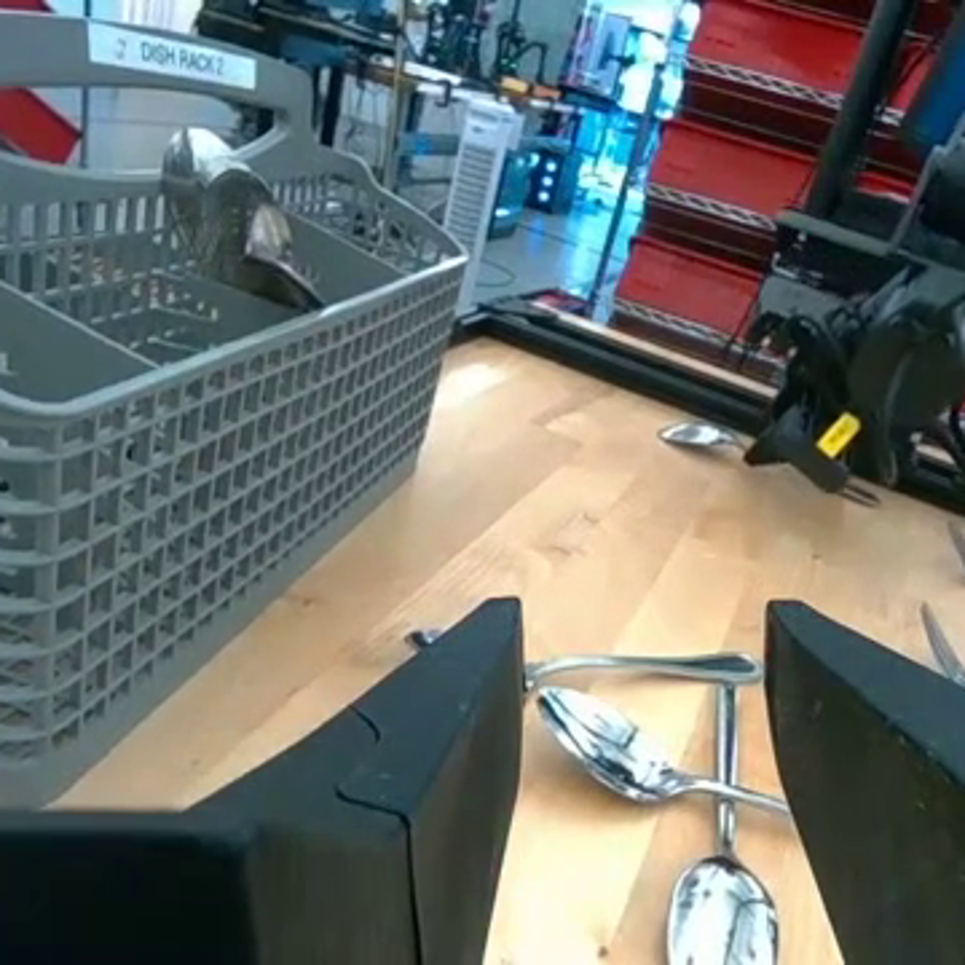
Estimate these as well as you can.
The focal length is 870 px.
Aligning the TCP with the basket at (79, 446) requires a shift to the left.
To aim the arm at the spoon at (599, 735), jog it 1 mm to the left and 150 mm down.
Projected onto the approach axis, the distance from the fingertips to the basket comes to 118 mm.
